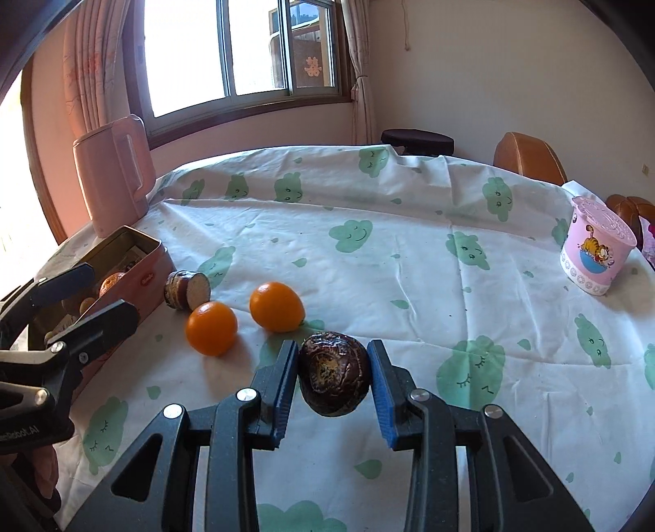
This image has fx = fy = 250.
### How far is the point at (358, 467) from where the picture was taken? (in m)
The point at (358, 467) sits about 0.102m away.

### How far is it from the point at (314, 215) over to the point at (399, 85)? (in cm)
Just about 232.9cm.

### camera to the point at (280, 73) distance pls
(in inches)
Approximately 50.5in.

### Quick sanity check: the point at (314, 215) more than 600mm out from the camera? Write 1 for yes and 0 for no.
0

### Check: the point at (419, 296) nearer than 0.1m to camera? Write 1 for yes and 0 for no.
0

